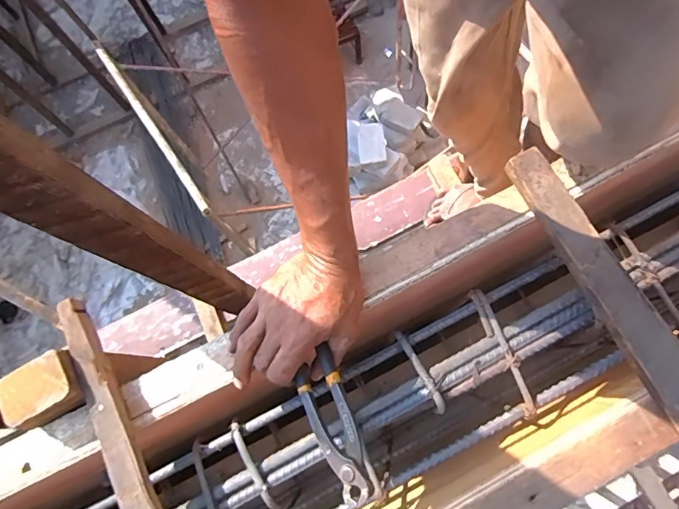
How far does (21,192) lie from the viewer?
0.52 m

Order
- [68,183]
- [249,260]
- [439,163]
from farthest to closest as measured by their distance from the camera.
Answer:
1. [249,260]
2. [439,163]
3. [68,183]

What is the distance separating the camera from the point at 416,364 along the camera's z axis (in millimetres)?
480

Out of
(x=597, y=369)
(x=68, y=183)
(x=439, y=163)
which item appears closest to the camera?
(x=597, y=369)

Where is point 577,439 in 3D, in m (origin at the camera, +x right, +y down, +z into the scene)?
(0.231, 0.179, 0.425)

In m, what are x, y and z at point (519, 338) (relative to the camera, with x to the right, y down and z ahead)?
(0.196, 0.092, 0.484)

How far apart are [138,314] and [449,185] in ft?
4.60

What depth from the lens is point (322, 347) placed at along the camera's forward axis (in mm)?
441

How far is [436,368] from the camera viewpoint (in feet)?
1.60

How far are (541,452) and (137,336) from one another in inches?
68.47

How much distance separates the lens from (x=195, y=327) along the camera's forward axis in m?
1.91

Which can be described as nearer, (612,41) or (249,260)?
(612,41)

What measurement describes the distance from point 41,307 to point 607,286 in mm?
2285

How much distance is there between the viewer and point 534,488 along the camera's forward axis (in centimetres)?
42.0

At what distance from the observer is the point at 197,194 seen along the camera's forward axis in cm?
213.8

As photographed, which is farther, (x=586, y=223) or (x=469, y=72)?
(x=469, y=72)

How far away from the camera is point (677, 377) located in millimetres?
405

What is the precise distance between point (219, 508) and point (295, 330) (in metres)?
0.21

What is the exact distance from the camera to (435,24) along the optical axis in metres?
0.55

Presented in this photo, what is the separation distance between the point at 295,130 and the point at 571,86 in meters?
0.24

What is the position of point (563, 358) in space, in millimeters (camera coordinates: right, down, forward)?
(316, 146, 620)

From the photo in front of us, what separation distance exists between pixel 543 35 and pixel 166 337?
5.887 ft

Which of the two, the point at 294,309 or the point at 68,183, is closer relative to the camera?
the point at 294,309
